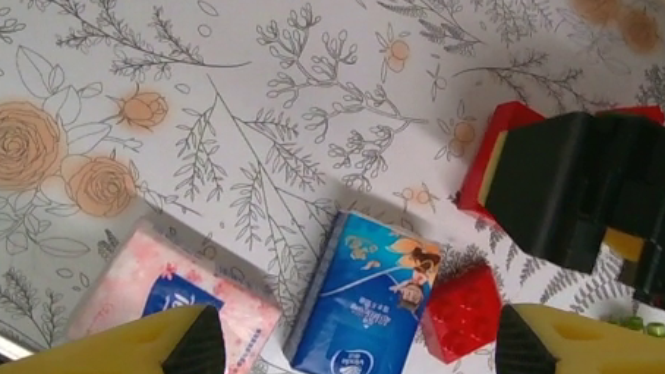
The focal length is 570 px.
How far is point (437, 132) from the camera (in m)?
0.31
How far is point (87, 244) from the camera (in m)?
0.25
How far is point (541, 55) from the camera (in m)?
0.34
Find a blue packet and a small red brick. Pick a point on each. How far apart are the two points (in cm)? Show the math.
Blue packet: pixel (363, 304), depth ≈ 26.0 cm
Small red brick: pixel (465, 308), depth ≈ 28.5 cm
Offset across the image ≈ 5.2 cm
Depth offset = 28.5 - 26.0 = 2.5 cm
Distance = √(offset across the image² + depth offset²) = √(5.2² + 2.5²) = 5.8 cm
